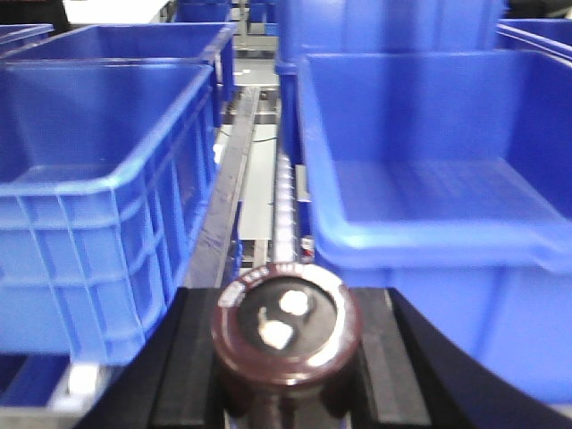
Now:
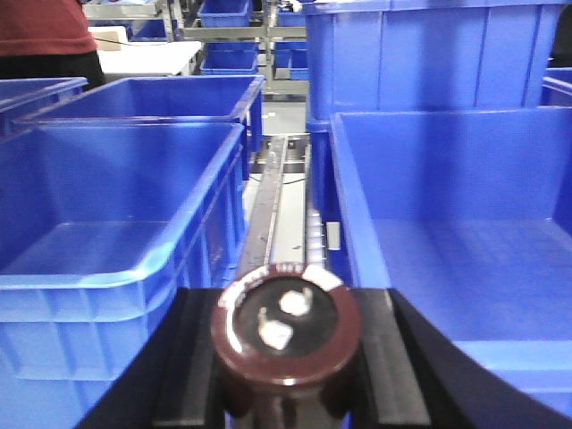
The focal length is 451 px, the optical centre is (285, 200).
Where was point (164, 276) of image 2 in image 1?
[136, 192]
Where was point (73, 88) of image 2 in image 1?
[39, 34]
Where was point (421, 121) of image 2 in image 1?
[384, 64]
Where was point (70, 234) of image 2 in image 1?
[43, 176]
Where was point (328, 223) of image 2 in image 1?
[297, 166]
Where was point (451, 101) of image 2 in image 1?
[414, 44]
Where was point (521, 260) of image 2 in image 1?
[472, 194]
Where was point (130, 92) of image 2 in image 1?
[98, 38]
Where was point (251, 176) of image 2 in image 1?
[223, 126]
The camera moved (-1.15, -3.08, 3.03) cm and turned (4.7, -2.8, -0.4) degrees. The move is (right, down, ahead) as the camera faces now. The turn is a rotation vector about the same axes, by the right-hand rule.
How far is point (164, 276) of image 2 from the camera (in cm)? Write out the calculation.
Same point in image 1: (136, 192)
Lens distortion: small
With the camera's turn undone = (136, 192) rotated by (-4.7, 2.8, 0.4) degrees = (160, 228)
Shift in y = 228 - 276 = -48 px
Pixels from centre = 228 - 200 = 28 px
Depth = (focal length · move down - pixels from centre · move ahead) / shift = (451 · (-3.08) - 28 · 3.03) / (-48) = (-1389.08 - 84.84) / (-48) = -1473.92 / (-48) = 30.7 cm
